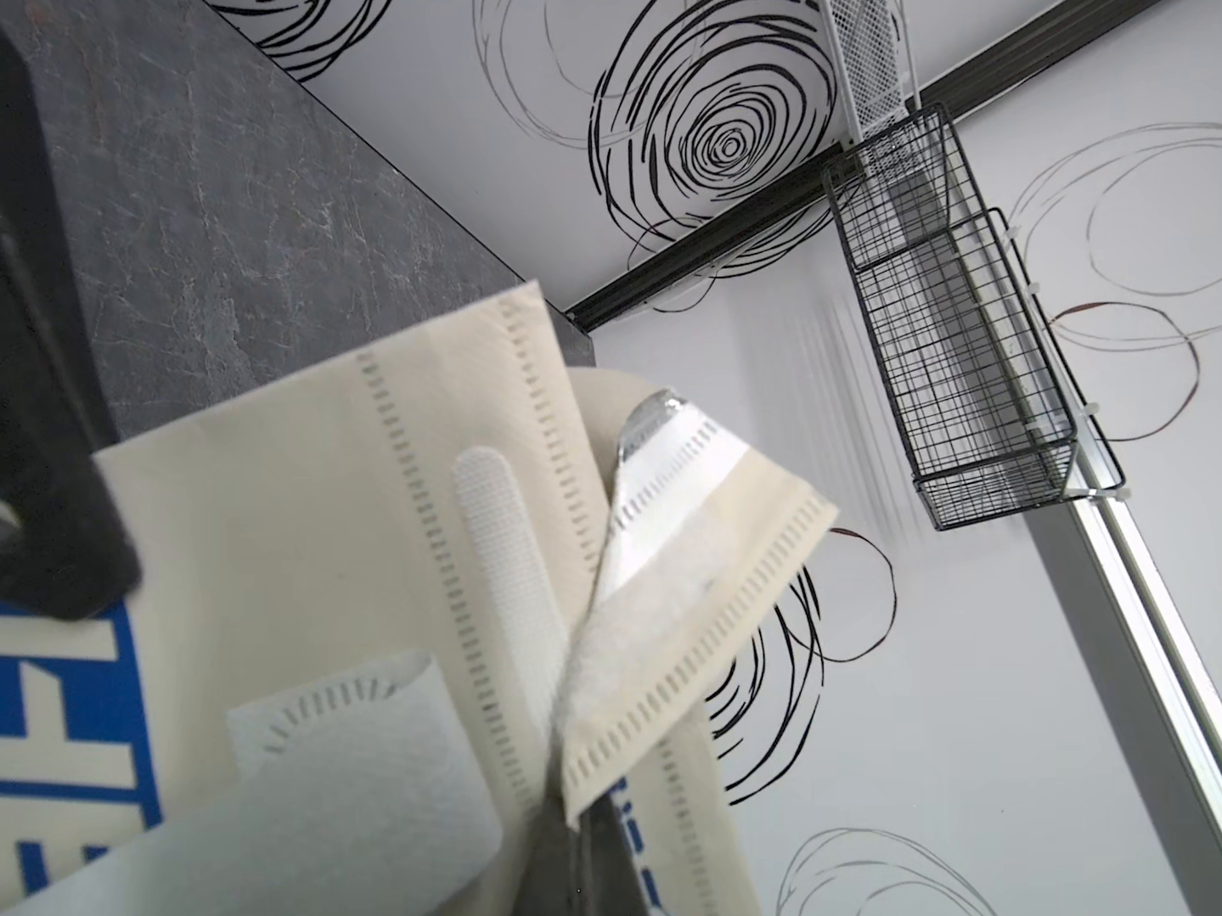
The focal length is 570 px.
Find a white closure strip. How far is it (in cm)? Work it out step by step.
Pixel: (687, 458)
Opposite edges: (616, 474), (678, 530)
Apparent span = √((678 − 616)² + (530 − 474)²) = 84 px
Physical span ≈ 1.4 cm
Distance = focal length × physical span ÷ apparent span = 570 × 1.4 ÷ 84 = 9.5 cm
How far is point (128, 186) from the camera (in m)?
0.307
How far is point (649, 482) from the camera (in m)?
0.099
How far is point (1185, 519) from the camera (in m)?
0.434
